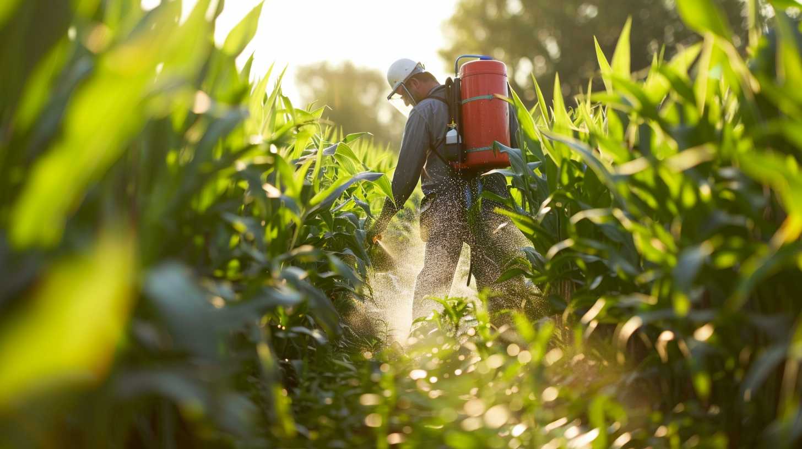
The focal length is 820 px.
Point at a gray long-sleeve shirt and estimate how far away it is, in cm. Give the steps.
Location: (427, 158)
Endpoints: (377, 224), (510, 105)
Span in pixels = sqrt((510 - 377)^2 + (224 - 105)^2) = 178 px
Actual span ≈ 100.3 cm
Depth = focal length * actual span / span in pixels = 820 * 100.3 / 178 = 462.1 cm
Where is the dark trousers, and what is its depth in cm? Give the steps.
Location: (483, 246)
Endpoints: (428, 196), (510, 307)
Span in pixels = sqrt((510 - 428)^2 + (307 - 196)^2) = 138 px
Actual span ≈ 75.3 cm
Depth = focal length * actual span / span in pixels = 820 * 75.3 / 138 = 447.4 cm
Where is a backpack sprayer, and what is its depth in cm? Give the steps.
Location: (477, 115)
Endpoints: (475, 171), (480, 54)
Span in pixels = sqrt((480 - 475)^2 + (171 - 54)^2) = 117 px
Actual span ≈ 65.8 cm
Depth = focal length * actual span / span in pixels = 820 * 65.8 / 117 = 461.2 cm
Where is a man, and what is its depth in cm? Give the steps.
Location: (449, 199)
Endpoints: (401, 59), (492, 312)
Span in pixels = sqrt((492 - 401)^2 + (312 - 59)^2) = 269 px
Actual span ≈ 149.6 cm
Depth = focal length * actual span / span in pixels = 820 * 149.6 / 269 = 456.0 cm
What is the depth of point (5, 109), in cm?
201.7
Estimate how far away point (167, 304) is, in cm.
184.1
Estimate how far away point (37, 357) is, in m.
1.813
